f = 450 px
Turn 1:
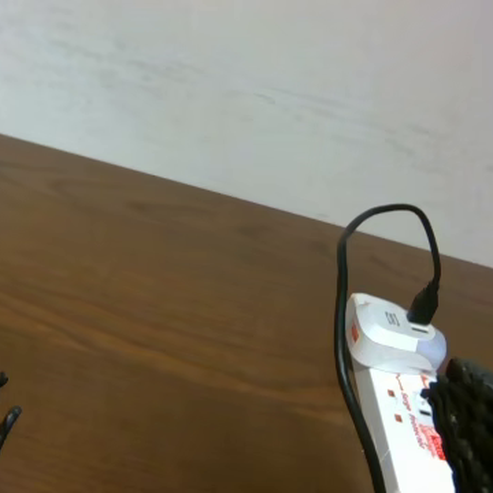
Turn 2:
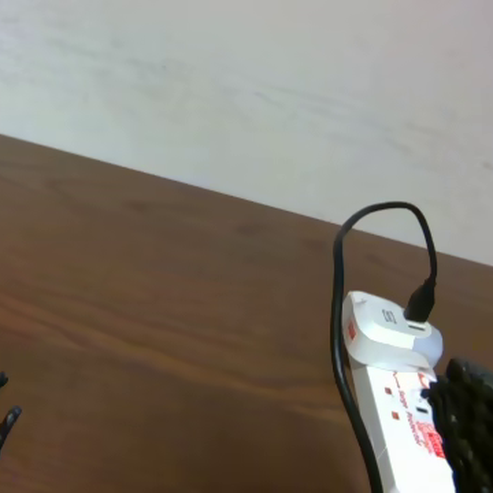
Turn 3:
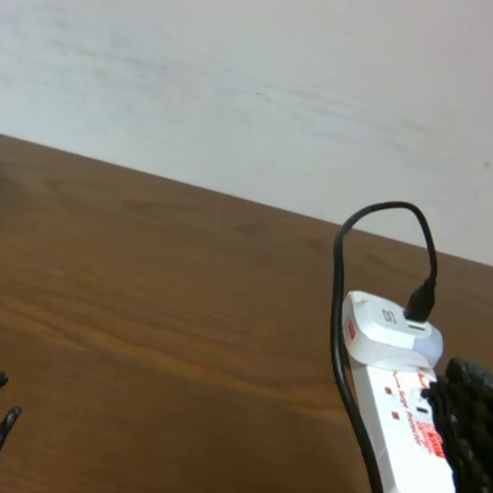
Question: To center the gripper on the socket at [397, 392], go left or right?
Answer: right

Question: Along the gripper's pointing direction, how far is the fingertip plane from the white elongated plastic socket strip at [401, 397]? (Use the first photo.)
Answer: 172 mm

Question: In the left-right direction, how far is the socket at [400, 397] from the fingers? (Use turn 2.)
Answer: right by 138 mm

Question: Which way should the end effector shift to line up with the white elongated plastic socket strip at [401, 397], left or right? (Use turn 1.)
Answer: right

